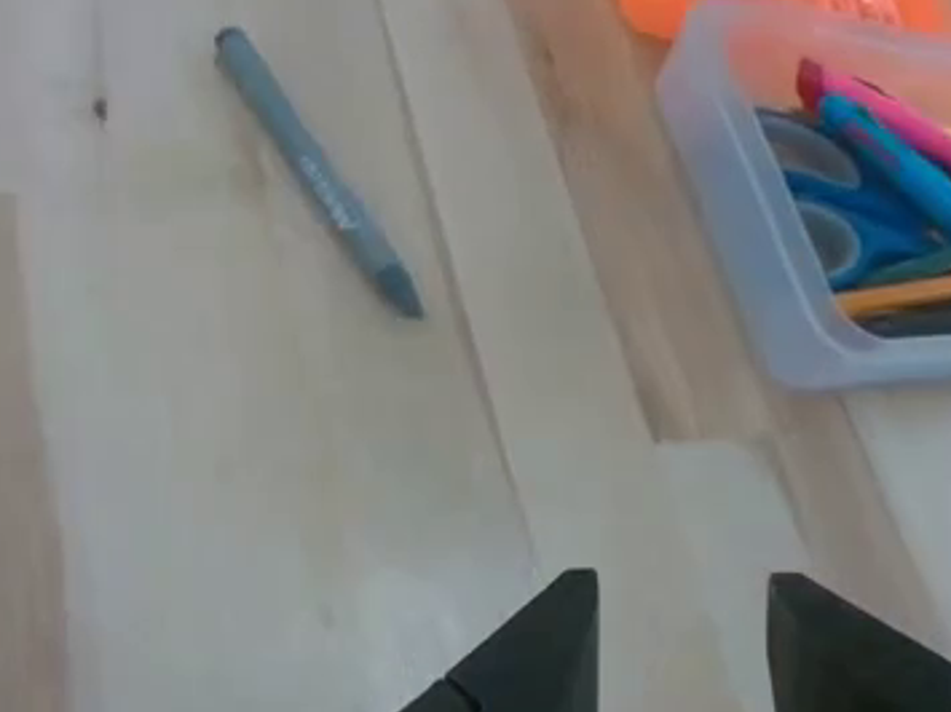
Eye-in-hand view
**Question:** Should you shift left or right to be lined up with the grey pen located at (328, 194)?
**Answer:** Left.

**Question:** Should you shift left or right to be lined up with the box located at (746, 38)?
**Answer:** Right.

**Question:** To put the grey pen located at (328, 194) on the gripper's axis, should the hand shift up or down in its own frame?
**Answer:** Go up.

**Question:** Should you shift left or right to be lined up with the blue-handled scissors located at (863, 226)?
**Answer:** Right.

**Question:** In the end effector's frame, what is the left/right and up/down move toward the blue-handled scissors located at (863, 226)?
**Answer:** Go 7.8 centimetres right and 2.4 centimetres up.

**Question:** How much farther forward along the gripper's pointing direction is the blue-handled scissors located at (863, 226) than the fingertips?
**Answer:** 21.3 centimetres ahead.

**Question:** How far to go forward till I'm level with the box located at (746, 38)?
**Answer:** Approx. 22.5 centimetres.

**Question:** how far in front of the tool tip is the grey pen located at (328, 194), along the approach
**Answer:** 13.0 centimetres along the approach axis.

